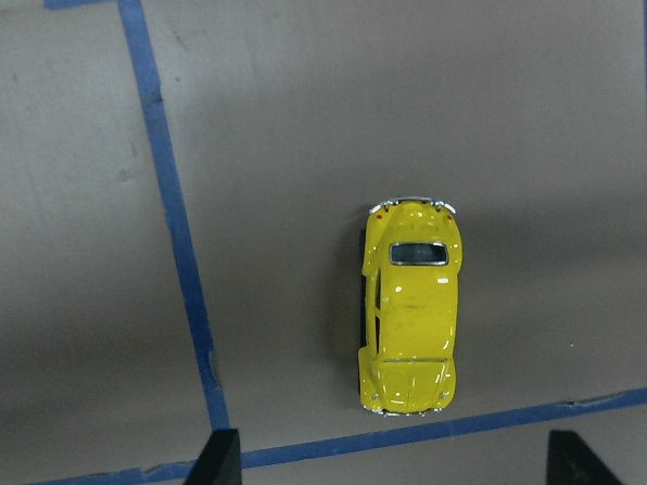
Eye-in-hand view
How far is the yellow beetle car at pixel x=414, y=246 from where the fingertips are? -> Looks like 0.077 m.
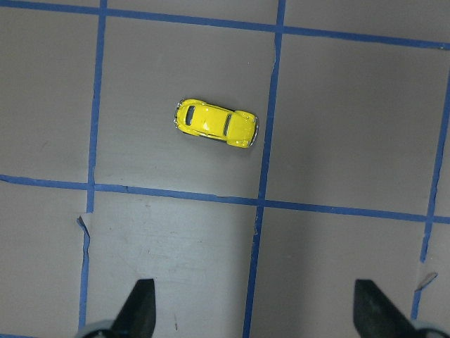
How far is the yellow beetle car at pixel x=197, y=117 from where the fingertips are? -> Looks like 0.298 m.
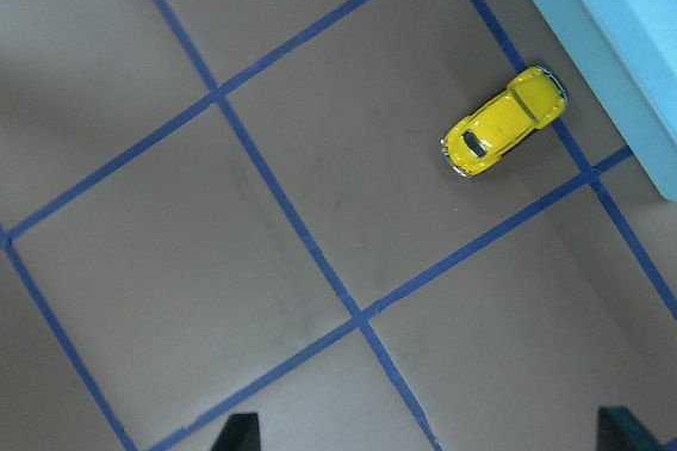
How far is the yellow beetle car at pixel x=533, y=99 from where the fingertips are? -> Looks like 0.350 m.
